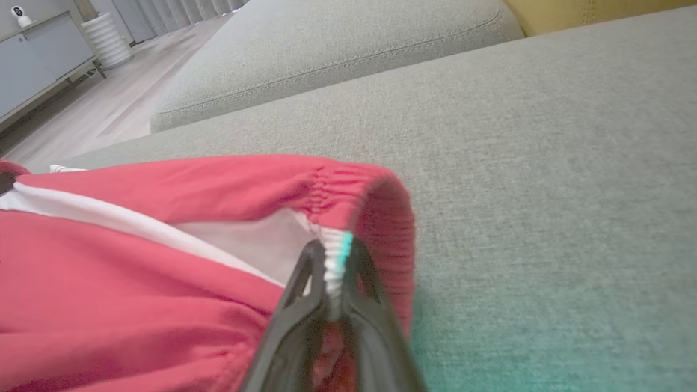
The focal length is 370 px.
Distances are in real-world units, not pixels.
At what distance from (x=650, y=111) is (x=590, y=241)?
0.086m

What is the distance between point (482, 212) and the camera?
0.140 metres

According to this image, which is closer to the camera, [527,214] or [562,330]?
[562,330]

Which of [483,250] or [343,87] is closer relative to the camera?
[483,250]

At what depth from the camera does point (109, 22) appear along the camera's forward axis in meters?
2.898

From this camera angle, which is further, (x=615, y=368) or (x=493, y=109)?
(x=493, y=109)

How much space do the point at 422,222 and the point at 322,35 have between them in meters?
0.445

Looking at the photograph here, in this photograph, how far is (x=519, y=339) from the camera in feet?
0.333

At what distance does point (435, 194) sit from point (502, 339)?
2.60 inches

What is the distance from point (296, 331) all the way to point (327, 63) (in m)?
0.462

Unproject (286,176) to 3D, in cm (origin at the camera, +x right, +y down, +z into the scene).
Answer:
(-1.8, -0.6, 11.0)

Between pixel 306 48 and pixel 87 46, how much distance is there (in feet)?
9.795

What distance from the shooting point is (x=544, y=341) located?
0.099 metres

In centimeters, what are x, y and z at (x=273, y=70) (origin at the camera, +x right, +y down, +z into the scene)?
(-10.2, -16.9, 50.7)

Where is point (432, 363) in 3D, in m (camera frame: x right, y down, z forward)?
(0.024, 0.047, 0.102)

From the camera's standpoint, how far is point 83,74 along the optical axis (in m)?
2.873

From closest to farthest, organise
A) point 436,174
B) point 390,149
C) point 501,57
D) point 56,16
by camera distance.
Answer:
point 436,174, point 390,149, point 501,57, point 56,16

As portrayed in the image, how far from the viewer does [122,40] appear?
3.025 m

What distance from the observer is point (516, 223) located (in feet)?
0.433

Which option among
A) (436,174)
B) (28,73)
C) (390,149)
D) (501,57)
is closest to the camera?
(436,174)

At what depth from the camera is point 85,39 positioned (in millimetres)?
2645

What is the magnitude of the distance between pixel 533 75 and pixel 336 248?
0.611 ft

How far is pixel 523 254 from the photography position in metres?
0.121
